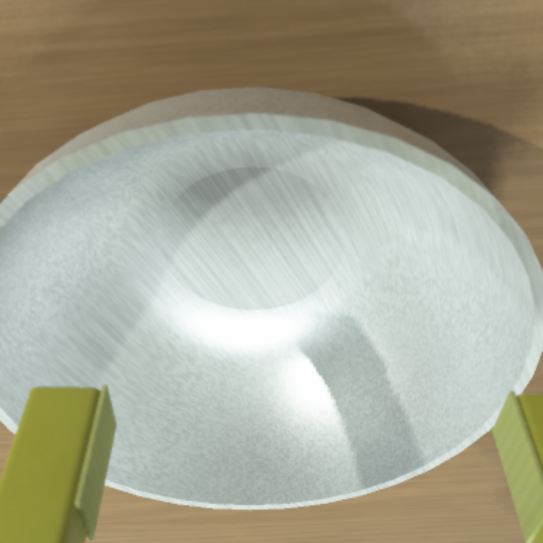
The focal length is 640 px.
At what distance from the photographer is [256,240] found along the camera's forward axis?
191 millimetres

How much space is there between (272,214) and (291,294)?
3.3 cm

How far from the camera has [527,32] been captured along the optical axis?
6.13 inches

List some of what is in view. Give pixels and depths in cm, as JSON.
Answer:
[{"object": "bowl", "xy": [256, 297], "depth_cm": 20.7}]

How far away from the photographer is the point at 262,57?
15.8cm

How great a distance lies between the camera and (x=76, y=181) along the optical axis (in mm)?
154

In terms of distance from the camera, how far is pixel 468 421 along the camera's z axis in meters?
0.178

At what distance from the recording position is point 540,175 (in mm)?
183

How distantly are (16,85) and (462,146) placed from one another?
11.6 centimetres

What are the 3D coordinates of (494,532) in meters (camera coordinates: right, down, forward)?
(0.119, 0.139, 0.333)

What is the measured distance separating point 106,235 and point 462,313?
0.334 ft

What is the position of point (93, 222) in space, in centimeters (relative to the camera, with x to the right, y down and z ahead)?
(-4.8, -1.3, 17.5)

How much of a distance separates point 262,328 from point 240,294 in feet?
0.053

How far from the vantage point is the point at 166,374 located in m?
0.209

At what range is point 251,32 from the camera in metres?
0.154
